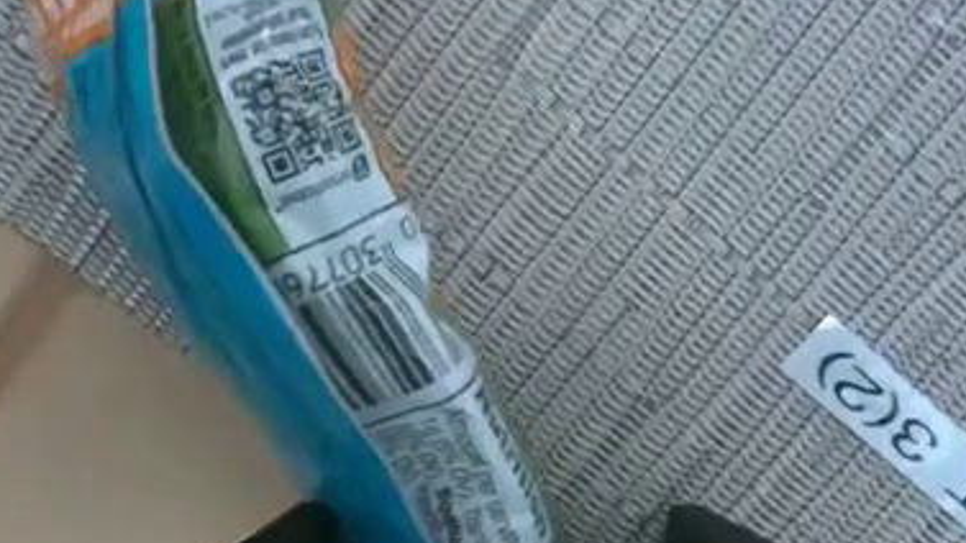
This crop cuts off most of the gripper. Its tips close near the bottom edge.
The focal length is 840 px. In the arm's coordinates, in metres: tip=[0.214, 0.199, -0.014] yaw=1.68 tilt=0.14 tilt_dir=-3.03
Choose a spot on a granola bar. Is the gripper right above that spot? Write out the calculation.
Granola bar: pixel (418, 449)
Where the gripper would land: (504, 532)
Gap right in the image ~ -0.011 m
Gap up in the image ~ 0.017 m
Image right, in the arm's axes = (cos(yaw), sin(yaw)) = (cos(1.68), sin(1.68)) = (-0.109, 0.994)
Image up, in the arm's axes = (-sin(yaw), cos(yaw)) = (-0.994, -0.109)
Move = gap right * image right + gap up * image up = -0.011 * (-0.109, 0.994) + 0.017 * (-0.994, -0.109) = (-0.016, -0.013) m
Goal = tip + move = (0.214, 0.199) + (-0.016, -0.013) = (0.198, 0.186) m
Length of the move = sqrt((-0.016)**2 + (-0.013)**2) = 0.021 m
Lined up (within 0.02 m)? 0.021 >= 0.02, so no
